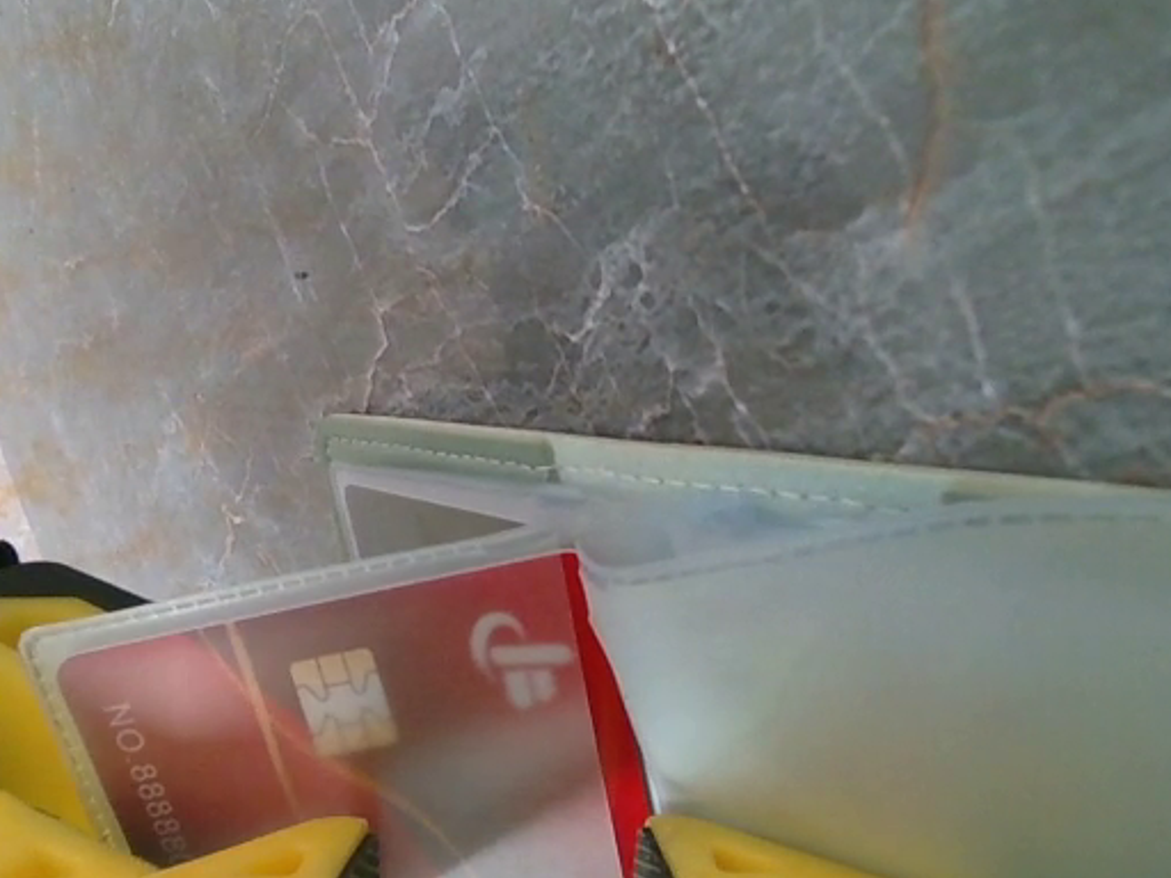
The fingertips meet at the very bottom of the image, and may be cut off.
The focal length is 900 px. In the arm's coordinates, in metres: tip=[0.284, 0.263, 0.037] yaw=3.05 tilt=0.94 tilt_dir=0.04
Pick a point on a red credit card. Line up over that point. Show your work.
Red credit card: pixel (417, 707)
Where the gripper would land: (508, 854)
Offset right in the image ≈ -0.008 m
Offset up in the image ≈ 0.017 m
Image right, in the arm's axes = (cos(yaw), sin(yaw)) = (cos(3.05), sin(3.05)) = (-0.996, 0.091)
Image up, in the arm's axes = (-sin(yaw), cos(yaw)) = (-0.091, -0.996)
Move = offset right * image right + offset up * image up = -0.008 * (-0.996, 0.091) + 0.017 * (-0.091, -0.996) = (0.006, -0.018) m
Target = tip + move = (0.284, 0.263) + (0.006, -0.018) = (0.290, 0.245) m
Length of the move = sqrt(0.006^2 + (-0.018)^2) = 0.019 m
Lined up before moving (within 0.02 m)? 0.019 < 0.02, so yes
